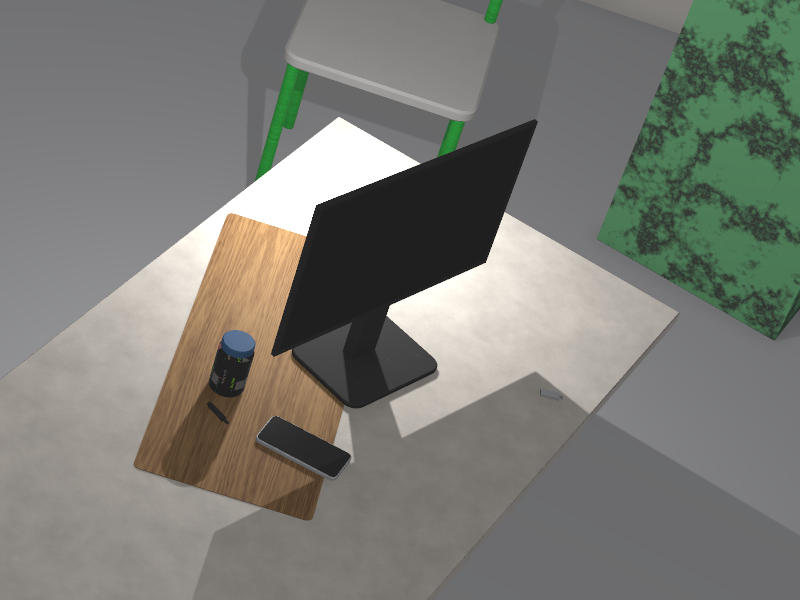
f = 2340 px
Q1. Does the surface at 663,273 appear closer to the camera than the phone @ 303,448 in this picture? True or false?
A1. False

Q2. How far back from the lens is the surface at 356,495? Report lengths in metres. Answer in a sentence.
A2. The picture puts the surface at 356,495 at a depth of 3.74 meters.

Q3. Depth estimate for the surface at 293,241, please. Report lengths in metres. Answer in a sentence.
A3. Looking through the camera, the surface at 293,241 is about 4.19 meters away.

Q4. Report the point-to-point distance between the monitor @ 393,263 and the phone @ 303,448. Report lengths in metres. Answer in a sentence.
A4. The phone @ 303,448 lies at a distance from the monitor @ 393,263 of about 0.34 meters.

